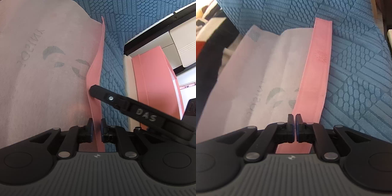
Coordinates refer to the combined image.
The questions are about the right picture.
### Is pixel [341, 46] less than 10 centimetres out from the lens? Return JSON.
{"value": false}

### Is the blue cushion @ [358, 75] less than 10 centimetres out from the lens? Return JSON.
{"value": false}

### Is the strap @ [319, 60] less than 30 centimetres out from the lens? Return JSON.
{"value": true}

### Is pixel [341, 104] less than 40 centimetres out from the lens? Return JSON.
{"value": true}

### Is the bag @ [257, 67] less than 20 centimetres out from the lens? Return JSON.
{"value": false}

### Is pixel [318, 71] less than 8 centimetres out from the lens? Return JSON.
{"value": false}

